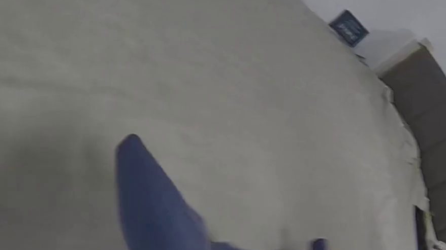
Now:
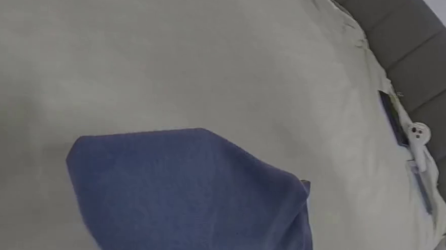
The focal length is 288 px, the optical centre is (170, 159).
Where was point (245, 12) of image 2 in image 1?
[323, 111]
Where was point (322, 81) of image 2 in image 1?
[367, 183]
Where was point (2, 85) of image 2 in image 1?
[163, 108]
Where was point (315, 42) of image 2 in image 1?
[372, 150]
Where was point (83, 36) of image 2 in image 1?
[216, 95]
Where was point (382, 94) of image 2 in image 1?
[417, 209]
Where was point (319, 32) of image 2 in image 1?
[379, 142]
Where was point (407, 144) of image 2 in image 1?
out of view
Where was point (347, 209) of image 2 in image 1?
out of view
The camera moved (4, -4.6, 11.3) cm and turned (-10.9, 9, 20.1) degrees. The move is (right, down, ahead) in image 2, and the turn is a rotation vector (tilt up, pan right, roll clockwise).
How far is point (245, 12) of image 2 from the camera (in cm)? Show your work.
Same point in image 1: (323, 111)
Lens distortion: too large to triangulate
Depth ≈ 43.6 cm
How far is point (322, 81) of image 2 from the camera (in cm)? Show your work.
Same point in image 1: (367, 183)
Lens distortion: too large to triangulate
Depth ≈ 47.0 cm
